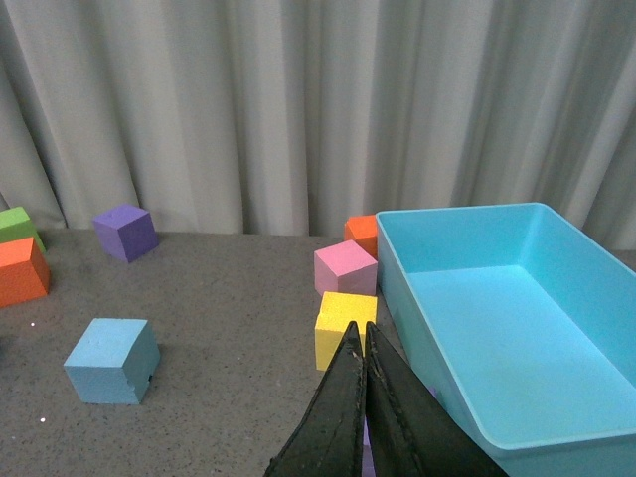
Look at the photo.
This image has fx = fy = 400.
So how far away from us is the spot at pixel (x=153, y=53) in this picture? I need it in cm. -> About 52.0 cm
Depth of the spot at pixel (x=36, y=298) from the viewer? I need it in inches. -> About 20.6 in
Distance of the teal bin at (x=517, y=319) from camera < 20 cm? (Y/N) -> N
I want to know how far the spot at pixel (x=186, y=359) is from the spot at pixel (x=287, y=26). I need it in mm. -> About 419 mm
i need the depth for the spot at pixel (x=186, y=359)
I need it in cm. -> About 43.5 cm
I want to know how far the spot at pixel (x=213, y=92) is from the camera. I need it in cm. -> About 54.7 cm
